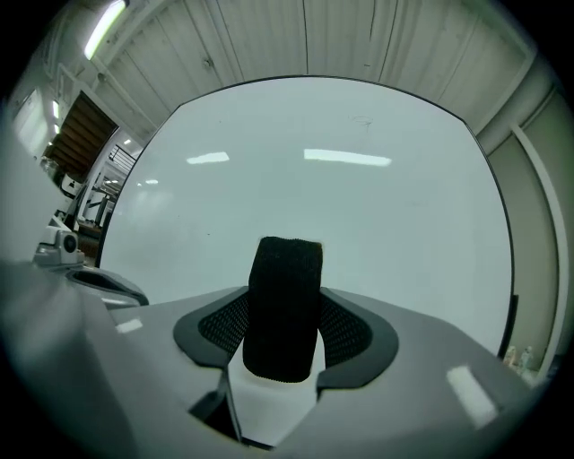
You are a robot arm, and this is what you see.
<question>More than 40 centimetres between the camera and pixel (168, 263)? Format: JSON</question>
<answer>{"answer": false}</answer>
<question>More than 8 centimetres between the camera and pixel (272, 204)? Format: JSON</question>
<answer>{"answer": true}</answer>
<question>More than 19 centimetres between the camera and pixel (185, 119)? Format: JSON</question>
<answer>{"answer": true}</answer>
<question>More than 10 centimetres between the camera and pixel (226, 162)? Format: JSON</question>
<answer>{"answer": true}</answer>
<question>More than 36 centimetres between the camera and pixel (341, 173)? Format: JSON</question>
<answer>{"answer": false}</answer>
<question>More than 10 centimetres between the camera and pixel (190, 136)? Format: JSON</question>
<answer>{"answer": true}</answer>
